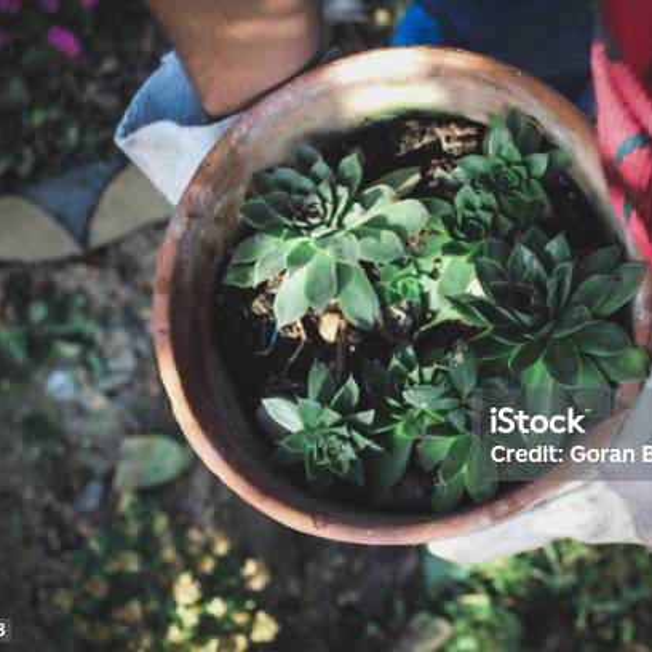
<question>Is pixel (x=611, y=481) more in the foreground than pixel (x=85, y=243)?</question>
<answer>Yes.</answer>
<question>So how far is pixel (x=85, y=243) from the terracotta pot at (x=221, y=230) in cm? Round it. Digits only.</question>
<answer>40</answer>
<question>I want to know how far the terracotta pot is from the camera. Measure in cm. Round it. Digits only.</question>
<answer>74</answer>
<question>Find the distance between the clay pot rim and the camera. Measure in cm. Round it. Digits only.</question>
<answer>70</answer>
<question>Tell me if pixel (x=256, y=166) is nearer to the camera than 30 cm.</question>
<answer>No.</answer>
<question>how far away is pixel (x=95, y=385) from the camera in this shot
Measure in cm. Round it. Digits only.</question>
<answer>108</answer>
